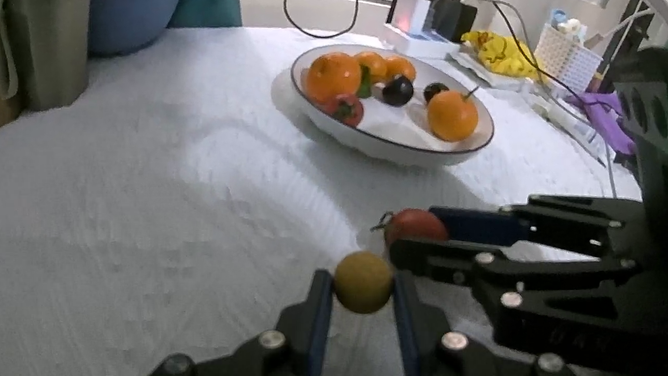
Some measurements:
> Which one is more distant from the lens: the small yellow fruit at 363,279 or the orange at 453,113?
orange
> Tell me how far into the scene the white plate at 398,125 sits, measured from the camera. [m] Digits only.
0.255
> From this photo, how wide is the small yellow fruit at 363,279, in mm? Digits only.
22
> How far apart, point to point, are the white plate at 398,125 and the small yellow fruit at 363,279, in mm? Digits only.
172
